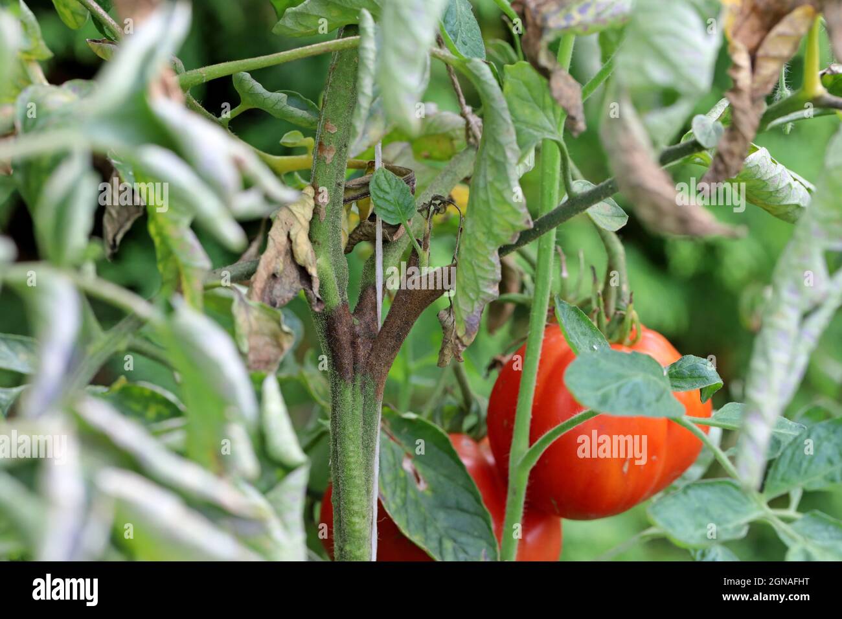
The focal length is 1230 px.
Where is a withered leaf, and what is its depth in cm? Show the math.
Position in the image: (651, 179)
Edge pixels: (607, 98), (696, 236)
Size in the image = sqrt((696 - 607)^2 + (236 - 98)^2) = 164 px
Physical size ≈ 3.9 cm
Distance = focal length * physical size / size in the image = 1230 * 3.9 / 164 = 29.2 cm
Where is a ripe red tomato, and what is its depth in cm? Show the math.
Position in the image: (493, 499)
Edge pixels: (319, 520), (558, 518)
Size in the image = sqrt((558 - 319)^2 + (520 - 518)^2) = 239 px
Physical size ≈ 9.7 cm
Distance = focal length * physical size / size in the image = 1230 * 9.7 / 239 = 49.9 cm
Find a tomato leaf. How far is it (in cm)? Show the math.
Position in the image: (487, 212)
Edge pixels: (459, 356), (487, 66)
Size in the image = sqrt((487 - 459)^2 + (356 - 66)^2) = 291 px
Physical size ≈ 8.5 cm
Distance = focal length * physical size / size in the image = 1230 * 8.5 / 291 = 35.9 cm
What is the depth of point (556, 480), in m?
0.46
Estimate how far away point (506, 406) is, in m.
0.47
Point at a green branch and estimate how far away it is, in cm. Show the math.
Position in the image: (263, 61)
Edge pixels: (179, 80), (359, 39)
Size in the image = sqrt((359 - 179)^2 + (80 - 39)^2) = 185 px
Physical size ≈ 5.6 cm
Distance = focal length * physical size / size in the image = 1230 * 5.6 / 185 = 37.2 cm
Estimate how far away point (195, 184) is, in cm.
25.9
